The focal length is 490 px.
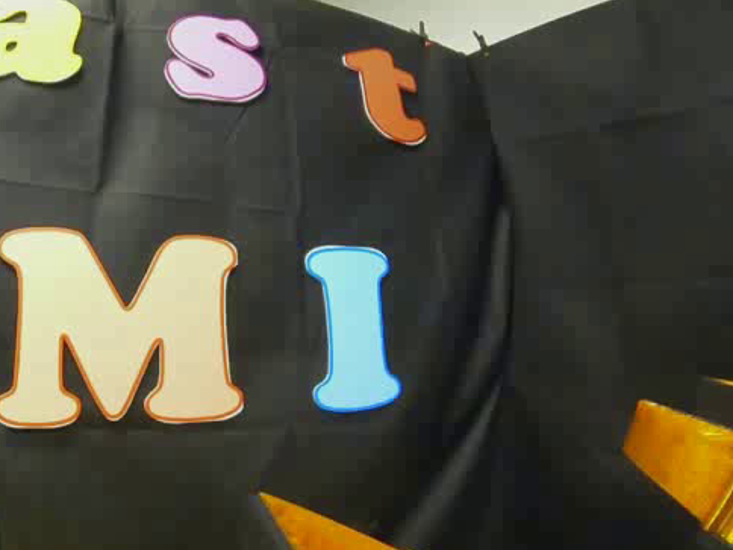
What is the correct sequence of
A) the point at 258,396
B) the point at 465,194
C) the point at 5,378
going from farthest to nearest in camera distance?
the point at 465,194, the point at 258,396, the point at 5,378

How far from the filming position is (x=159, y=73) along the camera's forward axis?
0.634 meters

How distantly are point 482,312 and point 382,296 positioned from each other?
262 mm

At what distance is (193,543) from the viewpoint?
1.871ft

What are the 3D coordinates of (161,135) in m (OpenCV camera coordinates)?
(-0.273, -0.229, 0.615)

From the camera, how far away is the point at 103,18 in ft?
1.914

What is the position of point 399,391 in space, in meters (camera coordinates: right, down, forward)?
(0.064, 0.210, 0.788)

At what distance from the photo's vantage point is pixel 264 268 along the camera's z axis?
67.1cm

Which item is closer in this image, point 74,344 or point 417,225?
point 74,344

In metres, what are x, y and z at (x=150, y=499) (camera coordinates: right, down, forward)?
(-0.261, 0.349, 0.544)

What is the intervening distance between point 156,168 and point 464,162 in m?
0.604

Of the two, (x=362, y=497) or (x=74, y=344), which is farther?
(x=362, y=497)

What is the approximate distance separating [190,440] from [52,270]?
31.7 centimetres

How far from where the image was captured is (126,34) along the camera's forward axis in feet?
2.009

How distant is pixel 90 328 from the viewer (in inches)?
20.45

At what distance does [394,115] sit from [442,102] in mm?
166

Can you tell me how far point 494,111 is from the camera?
1029mm

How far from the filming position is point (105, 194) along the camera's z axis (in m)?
0.559

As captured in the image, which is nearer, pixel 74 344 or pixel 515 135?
pixel 74 344

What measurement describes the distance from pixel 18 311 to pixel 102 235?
157mm

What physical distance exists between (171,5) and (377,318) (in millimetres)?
670

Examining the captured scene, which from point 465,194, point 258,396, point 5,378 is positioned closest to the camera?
point 5,378

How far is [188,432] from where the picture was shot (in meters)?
0.580
